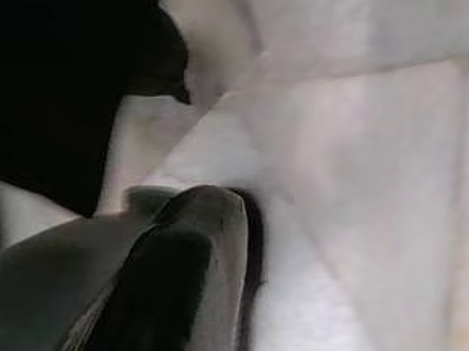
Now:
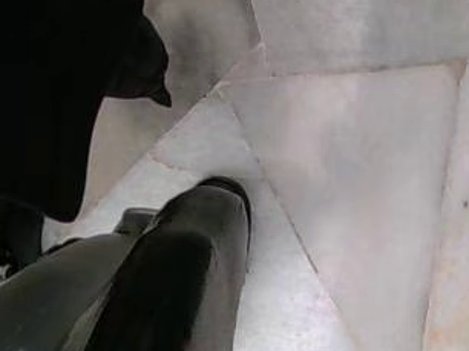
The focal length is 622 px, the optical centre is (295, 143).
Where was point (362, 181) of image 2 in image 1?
[376, 184]
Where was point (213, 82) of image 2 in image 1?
[219, 93]
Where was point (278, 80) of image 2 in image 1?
[284, 87]
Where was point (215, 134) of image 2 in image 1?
[224, 145]
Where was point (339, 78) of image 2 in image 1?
[346, 81]
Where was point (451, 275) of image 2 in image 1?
out of view
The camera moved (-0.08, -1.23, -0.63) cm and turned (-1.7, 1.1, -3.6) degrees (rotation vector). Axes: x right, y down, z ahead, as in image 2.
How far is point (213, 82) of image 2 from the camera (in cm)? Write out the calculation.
Match in image 1: (219, 93)
Lens distortion: small
Corrected for the turn = (219, 93) rotated by (1.7, -1.1, 3.6) degrees = (211, 69)
Shift in y = 69 - 82 = -13 px
Pixels from centre = 69 - 143 = -74 px
Depth = (focal length × move down - pixels from centre × move ahead) / shift = (622 × (-1.23) - (-74) × (-0.63)) / (-13) = (-765.06 - 46.62) / (-13) = -811.68 / (-13) = 62.4 cm
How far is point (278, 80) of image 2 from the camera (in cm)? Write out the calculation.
Match in image 1: (284, 87)
Lens distortion: small
Corrected for the turn = (284, 87) rotated by (1.7, -1.1, 3.6) degrees = (276, 67)
Shift in y = 67 - 80 = -13 px
Pixels from centre = 67 - 143 = -76 px
Depth = (focal length × move down - pixels from centre × move ahead) / shift = (622 × (-1.23) - (-76) × (-0.63)) / (-13) = (-765.06 - 47.88) / (-13) = -812.94 / (-13) = 62.5 cm
